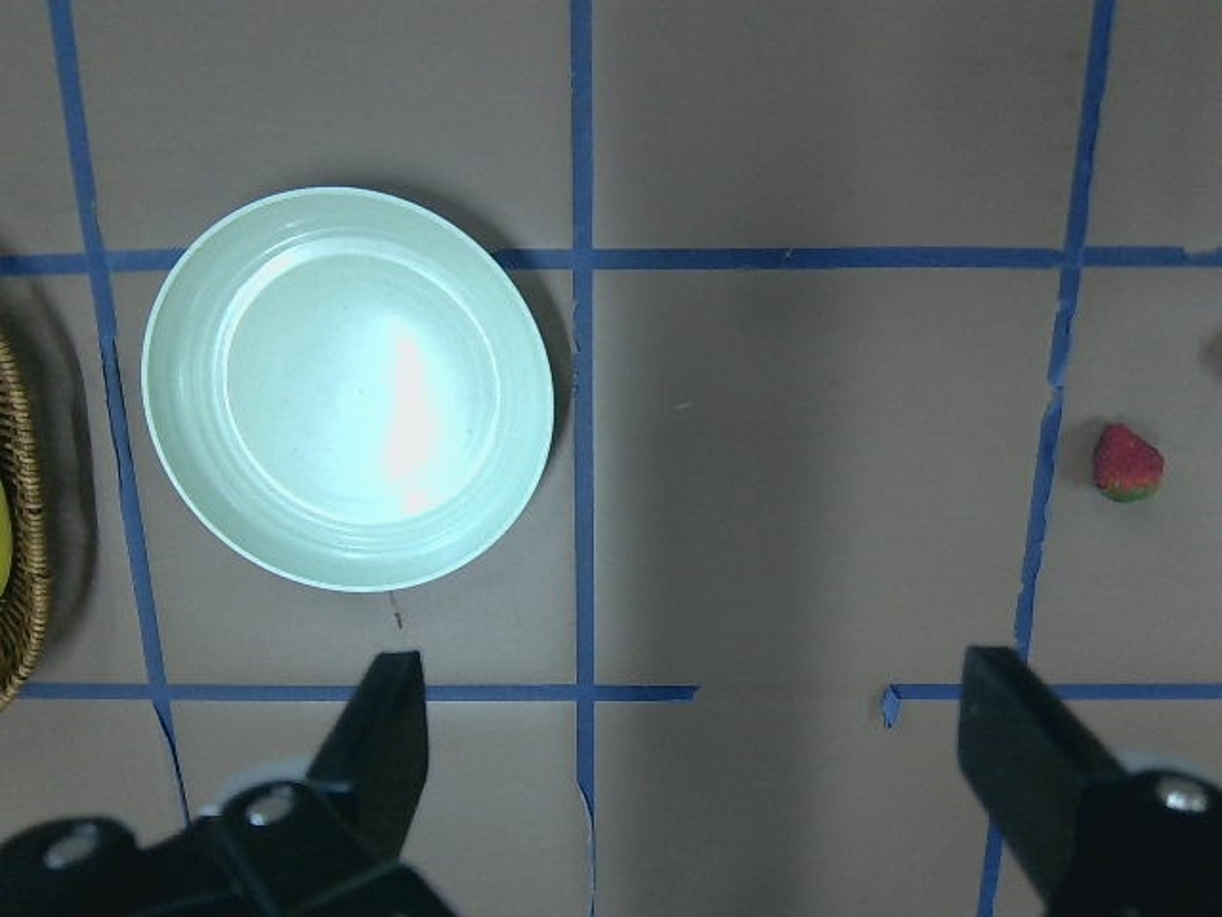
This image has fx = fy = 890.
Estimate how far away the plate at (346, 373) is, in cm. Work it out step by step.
True size ≈ 19.7 cm
Opposite edges: (253, 203), (439, 575)
Apparent size = √((439 - 253)² + (575 - 203)²) = 416 px
Distance from the camera = focal length · true size / apparent size = 890 · 19.7 / 416 = 42.1 cm
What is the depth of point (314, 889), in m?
0.082
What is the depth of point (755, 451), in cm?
45.8
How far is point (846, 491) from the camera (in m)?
0.463
